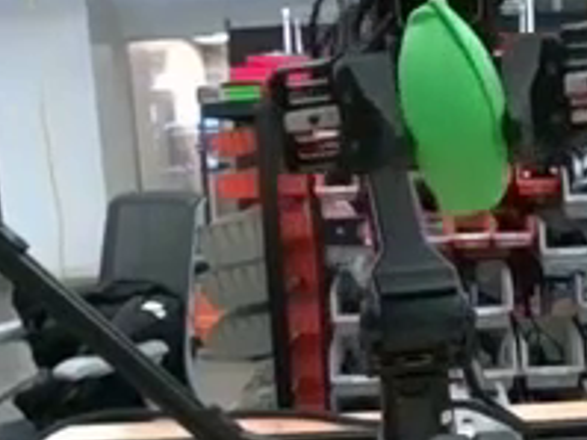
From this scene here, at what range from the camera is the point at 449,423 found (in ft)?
2.43

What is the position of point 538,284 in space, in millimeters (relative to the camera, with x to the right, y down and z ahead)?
(598, 159, 2271)

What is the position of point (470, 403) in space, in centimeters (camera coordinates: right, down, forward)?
(14.7, 15.1, 76.5)

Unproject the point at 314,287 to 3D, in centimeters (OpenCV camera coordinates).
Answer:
(6.3, 19.1, 262.3)

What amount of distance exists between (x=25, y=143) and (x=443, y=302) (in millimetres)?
4719

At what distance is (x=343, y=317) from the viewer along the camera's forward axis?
2.56 metres

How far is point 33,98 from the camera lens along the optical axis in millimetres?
5174

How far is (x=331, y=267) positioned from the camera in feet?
8.46

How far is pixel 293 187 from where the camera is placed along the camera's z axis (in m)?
2.65

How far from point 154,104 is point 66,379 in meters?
3.29

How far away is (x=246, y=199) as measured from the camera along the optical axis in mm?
2841

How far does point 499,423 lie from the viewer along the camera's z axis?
0.75 metres

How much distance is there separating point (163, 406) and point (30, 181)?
4601 millimetres

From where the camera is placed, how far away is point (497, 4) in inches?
19.50

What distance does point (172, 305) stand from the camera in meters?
2.23
